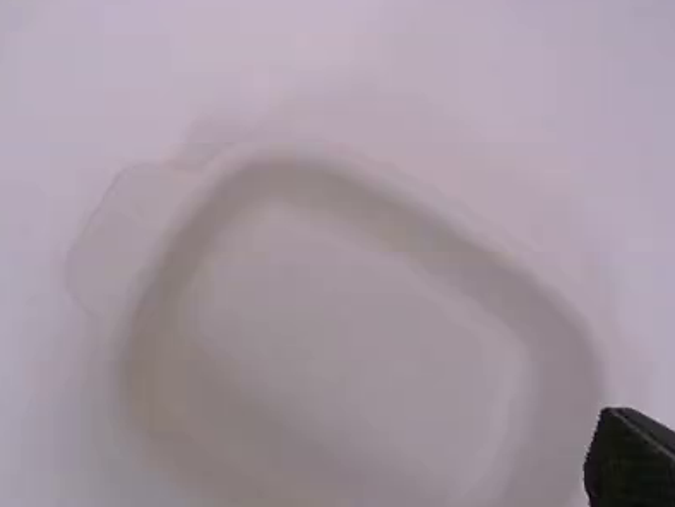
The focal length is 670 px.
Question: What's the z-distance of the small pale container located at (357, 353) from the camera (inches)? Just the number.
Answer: 11.5

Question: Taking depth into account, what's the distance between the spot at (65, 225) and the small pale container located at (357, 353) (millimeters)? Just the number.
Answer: 134

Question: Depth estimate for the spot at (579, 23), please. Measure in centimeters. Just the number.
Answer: 34.9

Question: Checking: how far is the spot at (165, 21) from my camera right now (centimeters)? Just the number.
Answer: 29.0

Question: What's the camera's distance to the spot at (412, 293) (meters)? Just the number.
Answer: 0.303

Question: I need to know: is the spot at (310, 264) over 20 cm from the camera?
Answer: yes

